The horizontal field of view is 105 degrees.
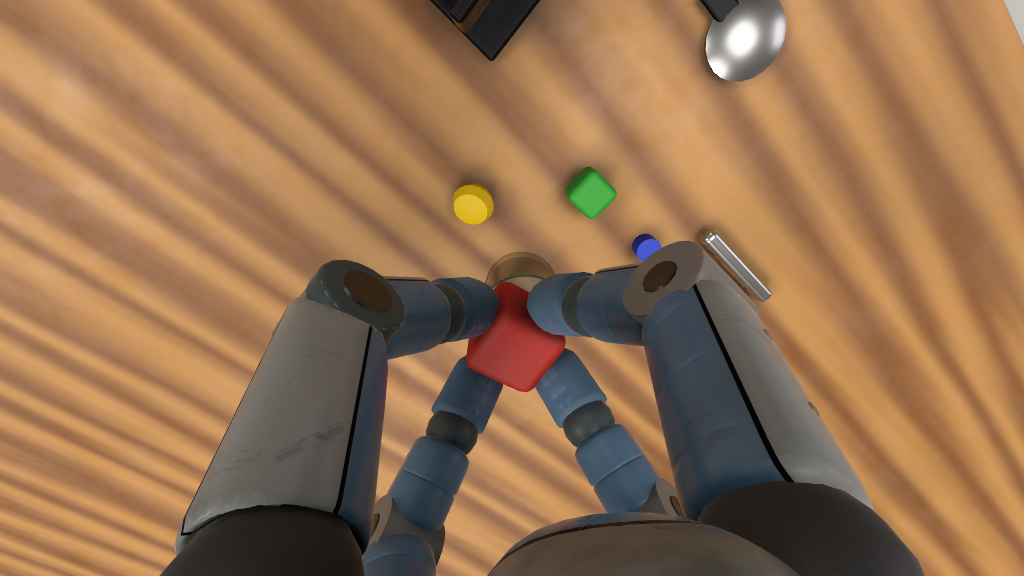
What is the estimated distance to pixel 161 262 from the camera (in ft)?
1.082

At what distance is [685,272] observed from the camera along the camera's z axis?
8.2 cm

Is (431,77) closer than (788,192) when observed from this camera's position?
Yes

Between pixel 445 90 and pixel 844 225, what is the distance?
1.103 feet

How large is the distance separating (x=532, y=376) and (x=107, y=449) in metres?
0.530

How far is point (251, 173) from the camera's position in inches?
11.83

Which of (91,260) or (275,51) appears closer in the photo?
(275,51)

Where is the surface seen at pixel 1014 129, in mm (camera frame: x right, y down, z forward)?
(377, -119, 298)

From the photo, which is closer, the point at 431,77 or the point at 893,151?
the point at 431,77

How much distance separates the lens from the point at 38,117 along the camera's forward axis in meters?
0.281

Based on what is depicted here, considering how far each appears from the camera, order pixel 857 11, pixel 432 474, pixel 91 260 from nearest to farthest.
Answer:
1. pixel 432 474
2. pixel 857 11
3. pixel 91 260

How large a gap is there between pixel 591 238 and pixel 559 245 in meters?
0.027

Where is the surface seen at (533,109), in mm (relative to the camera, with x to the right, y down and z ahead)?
(15, -128, 285)

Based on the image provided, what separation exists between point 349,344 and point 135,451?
0.535 m

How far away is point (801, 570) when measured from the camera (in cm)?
3.9

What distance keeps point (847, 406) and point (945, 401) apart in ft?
0.336

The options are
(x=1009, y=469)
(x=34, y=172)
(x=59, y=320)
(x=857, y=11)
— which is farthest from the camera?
(x=1009, y=469)

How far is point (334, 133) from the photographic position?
289 mm

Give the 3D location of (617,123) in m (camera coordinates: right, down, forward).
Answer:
(0.077, -0.120, 0.291)

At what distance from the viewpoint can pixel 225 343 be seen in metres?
0.366

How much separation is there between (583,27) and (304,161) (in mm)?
220

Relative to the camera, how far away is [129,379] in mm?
381

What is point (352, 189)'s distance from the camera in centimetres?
30.7
